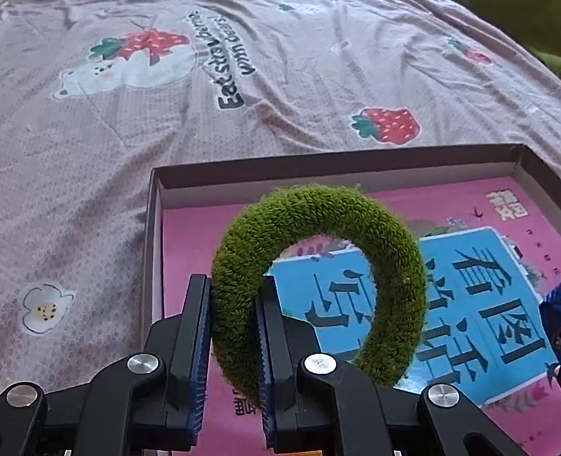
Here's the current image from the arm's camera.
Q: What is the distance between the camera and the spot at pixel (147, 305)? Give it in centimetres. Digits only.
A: 16.9
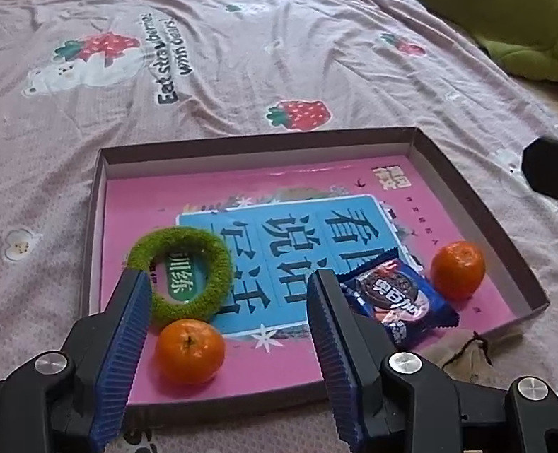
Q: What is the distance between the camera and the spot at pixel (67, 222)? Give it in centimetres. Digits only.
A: 30.7
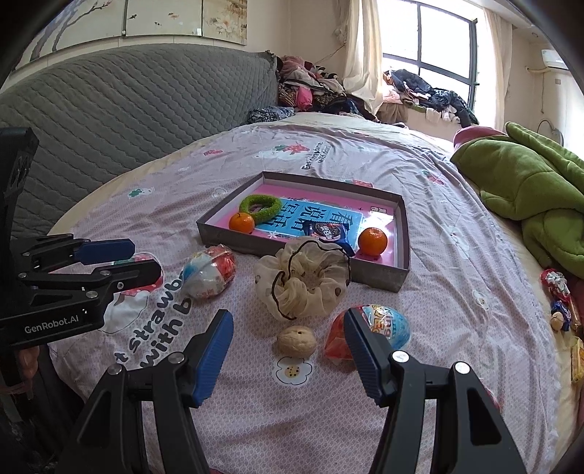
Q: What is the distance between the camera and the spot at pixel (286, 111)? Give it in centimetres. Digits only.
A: 134.1
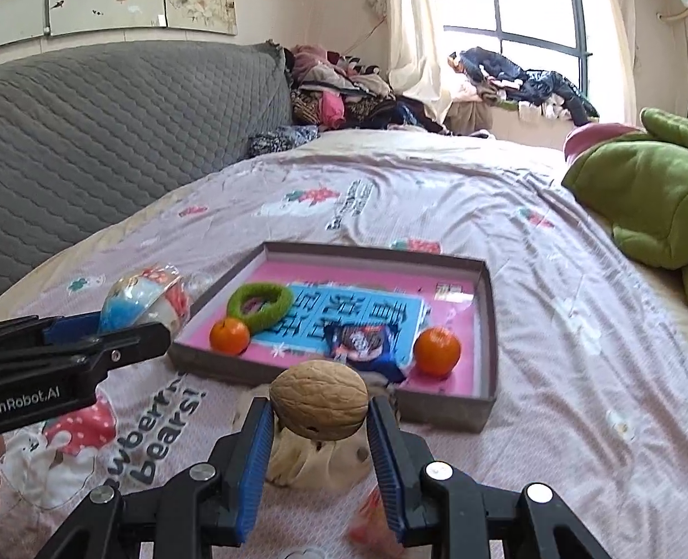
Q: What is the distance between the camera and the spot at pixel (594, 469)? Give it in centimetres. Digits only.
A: 17.0
